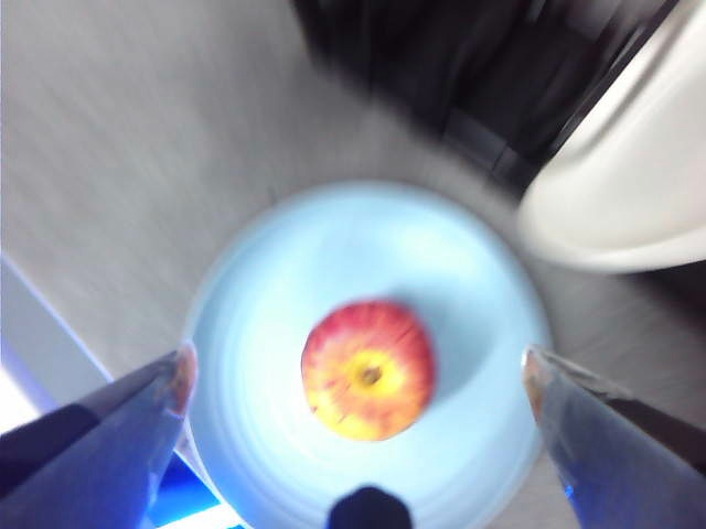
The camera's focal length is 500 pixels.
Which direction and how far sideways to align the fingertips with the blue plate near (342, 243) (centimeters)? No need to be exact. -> 1 left
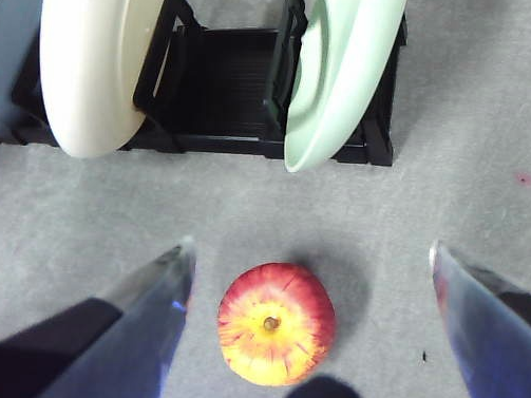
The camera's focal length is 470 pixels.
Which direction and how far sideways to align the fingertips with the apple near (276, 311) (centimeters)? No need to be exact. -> 2 left
